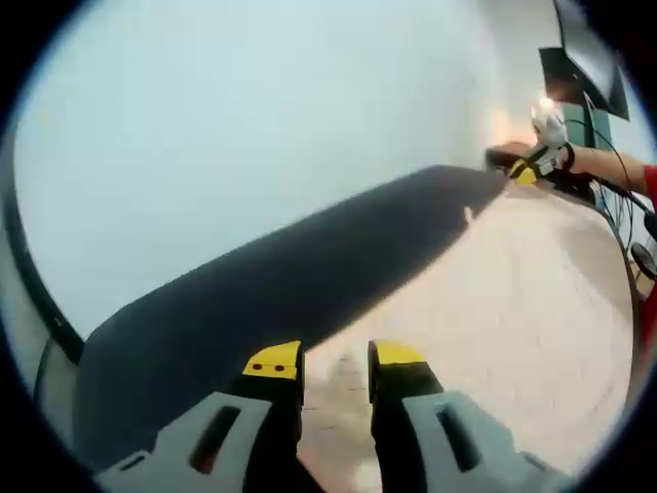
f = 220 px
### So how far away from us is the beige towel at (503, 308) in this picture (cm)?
16.4cm

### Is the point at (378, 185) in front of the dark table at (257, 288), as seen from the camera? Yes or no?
no

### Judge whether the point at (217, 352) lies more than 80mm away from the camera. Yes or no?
yes

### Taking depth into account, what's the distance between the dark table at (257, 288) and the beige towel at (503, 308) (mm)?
299mm

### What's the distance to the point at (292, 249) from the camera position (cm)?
35.5cm

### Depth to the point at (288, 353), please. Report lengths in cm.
9.8cm

